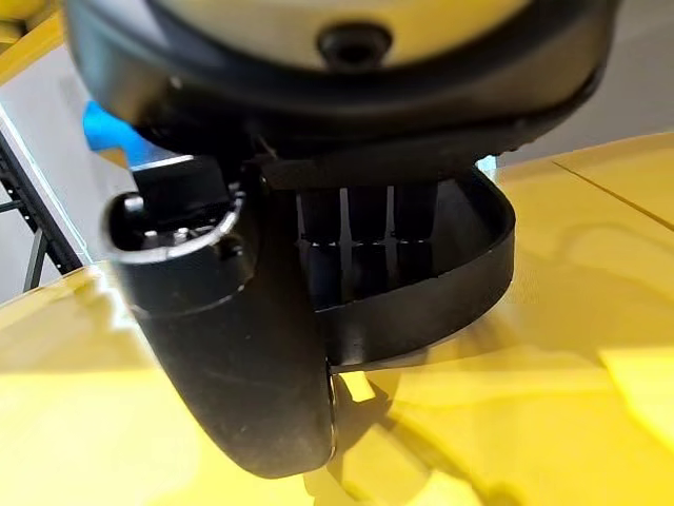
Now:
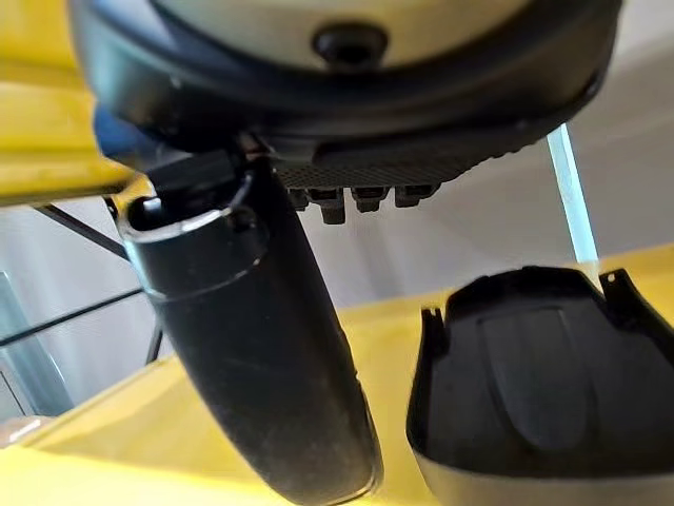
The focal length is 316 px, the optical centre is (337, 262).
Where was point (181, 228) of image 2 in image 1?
moved
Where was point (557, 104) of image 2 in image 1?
on the gripper
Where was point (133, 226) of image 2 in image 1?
on the gripper
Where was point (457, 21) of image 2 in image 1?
on the gripper
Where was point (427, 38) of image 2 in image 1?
on the gripper
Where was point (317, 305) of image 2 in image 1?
on the gripper
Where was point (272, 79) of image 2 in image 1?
on the gripper
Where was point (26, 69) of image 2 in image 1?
out of view
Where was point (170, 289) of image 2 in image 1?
on the gripper
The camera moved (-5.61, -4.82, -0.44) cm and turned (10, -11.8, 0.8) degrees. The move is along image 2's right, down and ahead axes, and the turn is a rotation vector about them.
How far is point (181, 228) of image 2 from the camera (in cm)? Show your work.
Same point in image 1: it moved, so can't triangulate
Depth ≈ 5.9 cm
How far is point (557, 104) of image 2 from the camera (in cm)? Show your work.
Same point in image 1: it moves with the camera, so can't triangulate
Depth ≈ 5.2 cm
